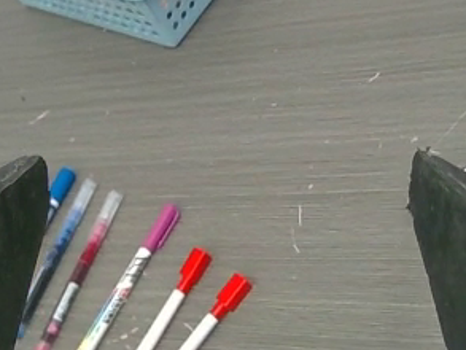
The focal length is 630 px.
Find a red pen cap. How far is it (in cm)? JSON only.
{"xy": [193, 269], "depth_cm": 46.0}
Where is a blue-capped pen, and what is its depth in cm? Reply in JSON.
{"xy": [83, 198], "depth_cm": 54.9}
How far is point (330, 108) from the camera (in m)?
0.52
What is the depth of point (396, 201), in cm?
45.0
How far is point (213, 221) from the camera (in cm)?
49.4
